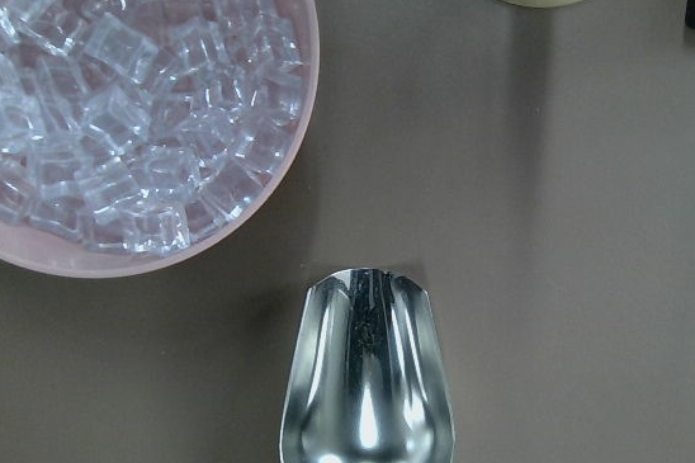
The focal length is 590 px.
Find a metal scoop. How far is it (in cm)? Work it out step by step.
Location: (367, 401)
Edges: (280, 424), (452, 448)
Size in the image = √((452 − 280)² + (448 − 424)²) = 174 px
Actual size ≈ 9.8 cm
Distance = focal length × actual size ÷ size in the image = 590 × 9.8 ÷ 174 = 33.2 cm
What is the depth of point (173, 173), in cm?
28.7
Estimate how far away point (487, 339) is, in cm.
36.8
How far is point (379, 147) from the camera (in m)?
0.36
